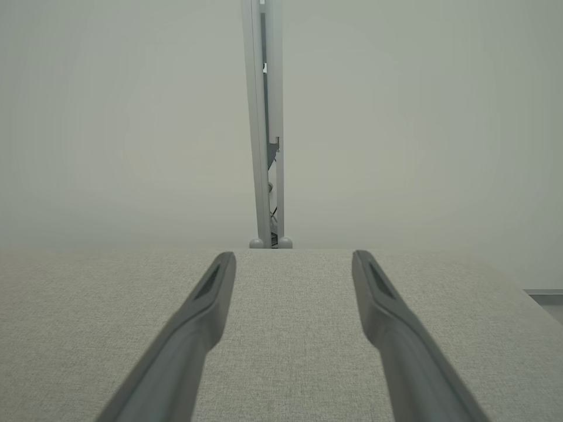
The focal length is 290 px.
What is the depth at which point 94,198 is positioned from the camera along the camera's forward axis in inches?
28.99

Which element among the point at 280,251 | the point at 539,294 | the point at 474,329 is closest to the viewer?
the point at 474,329

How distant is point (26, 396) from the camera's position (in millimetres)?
225

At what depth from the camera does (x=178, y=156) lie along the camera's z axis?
0.70m

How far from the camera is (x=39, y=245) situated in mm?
787

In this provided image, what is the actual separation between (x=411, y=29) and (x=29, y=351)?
773 mm

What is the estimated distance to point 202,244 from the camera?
2.571 ft

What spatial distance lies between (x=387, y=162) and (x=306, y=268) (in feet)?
1.32

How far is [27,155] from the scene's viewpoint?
69.6 centimetres

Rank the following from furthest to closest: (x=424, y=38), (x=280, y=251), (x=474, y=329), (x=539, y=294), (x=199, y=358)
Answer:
1. (x=539, y=294)
2. (x=424, y=38)
3. (x=280, y=251)
4. (x=474, y=329)
5. (x=199, y=358)

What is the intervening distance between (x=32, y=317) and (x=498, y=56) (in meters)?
0.89

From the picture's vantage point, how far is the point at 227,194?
733mm

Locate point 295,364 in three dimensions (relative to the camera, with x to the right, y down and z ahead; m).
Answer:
(0.012, 0.140, 0.253)

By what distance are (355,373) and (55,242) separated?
86.9cm

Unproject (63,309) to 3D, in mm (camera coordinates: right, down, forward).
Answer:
(-251, 113, 326)

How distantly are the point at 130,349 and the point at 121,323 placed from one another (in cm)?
4.2

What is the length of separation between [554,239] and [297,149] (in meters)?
0.74

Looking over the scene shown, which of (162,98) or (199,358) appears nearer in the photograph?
(199,358)

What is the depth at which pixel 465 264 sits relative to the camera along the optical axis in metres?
0.44

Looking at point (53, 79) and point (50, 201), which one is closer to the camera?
point (53, 79)

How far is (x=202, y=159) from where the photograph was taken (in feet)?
2.30

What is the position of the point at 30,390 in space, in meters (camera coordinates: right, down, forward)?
(-0.213, 0.151, 0.230)

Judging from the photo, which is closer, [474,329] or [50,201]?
[474,329]
